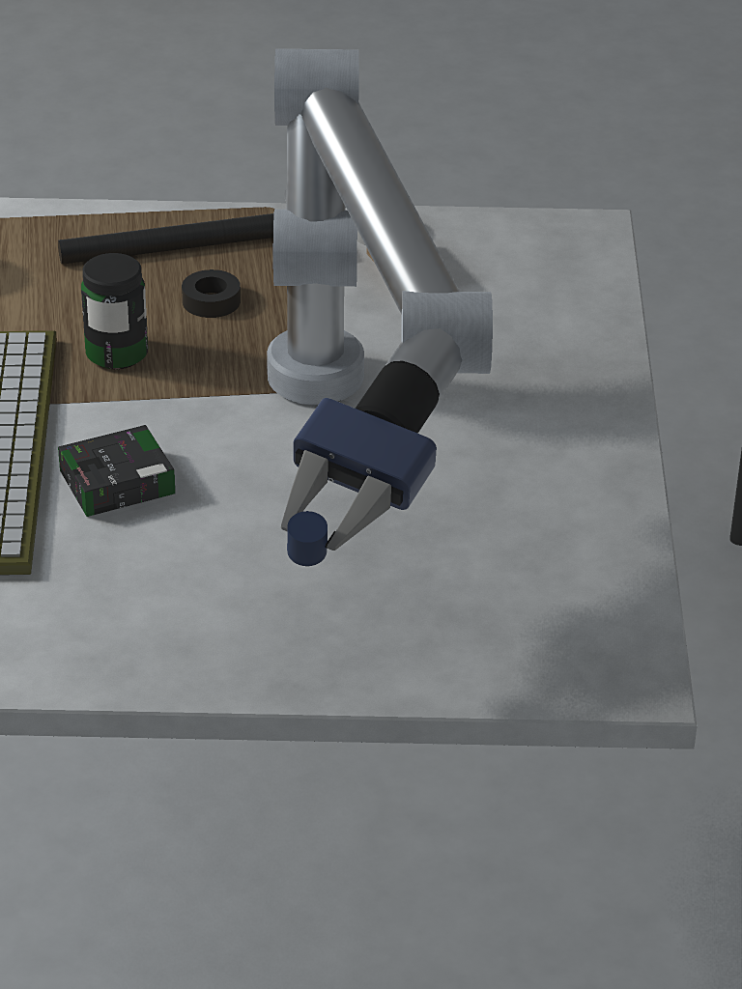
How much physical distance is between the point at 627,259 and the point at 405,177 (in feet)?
6.036

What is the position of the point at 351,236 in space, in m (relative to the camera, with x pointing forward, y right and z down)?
(2.265, -0.018, -0.235)

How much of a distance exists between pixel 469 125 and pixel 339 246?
2304 millimetres

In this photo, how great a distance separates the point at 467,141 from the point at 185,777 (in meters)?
1.677

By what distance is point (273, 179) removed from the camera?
435.7 centimetres

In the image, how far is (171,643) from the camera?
82.19 inches

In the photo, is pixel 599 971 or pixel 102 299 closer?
pixel 102 299

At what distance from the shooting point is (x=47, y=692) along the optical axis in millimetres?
2038

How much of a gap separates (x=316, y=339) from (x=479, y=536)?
26.5 cm

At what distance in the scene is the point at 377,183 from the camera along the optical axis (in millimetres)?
2202

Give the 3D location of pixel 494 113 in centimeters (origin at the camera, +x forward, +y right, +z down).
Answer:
(455.1, 22.5, -69.8)

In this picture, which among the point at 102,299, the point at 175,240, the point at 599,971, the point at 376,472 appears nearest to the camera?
the point at 376,472

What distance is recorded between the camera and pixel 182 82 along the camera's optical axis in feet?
15.178

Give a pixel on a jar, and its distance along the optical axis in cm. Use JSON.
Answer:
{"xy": [114, 311], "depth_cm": 235.1}

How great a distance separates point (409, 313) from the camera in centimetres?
212.3

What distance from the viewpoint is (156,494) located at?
2.238m

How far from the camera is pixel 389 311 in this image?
2.485 meters

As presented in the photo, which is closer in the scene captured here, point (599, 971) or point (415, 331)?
point (415, 331)
